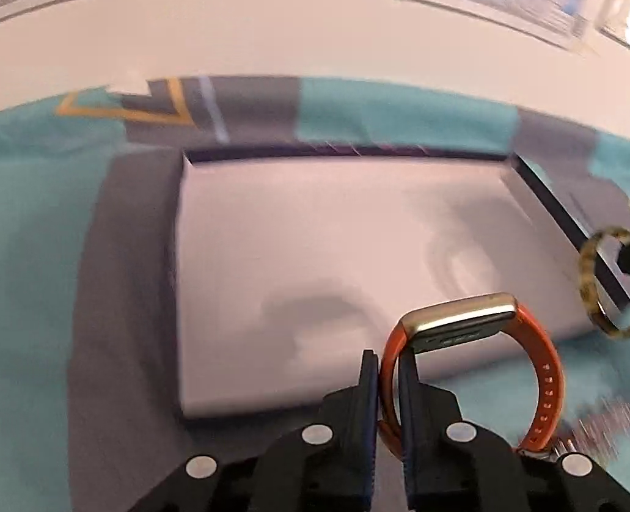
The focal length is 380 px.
The watch seen at (479,366) lies at roughly 0.19 m from the camera.
In the real scene, the watch seen at (479,366) and point (255,363) are separated by 0.12 m, point to point.
The picture puts the tray seen at (357,250) at a depth of 0.24 m.
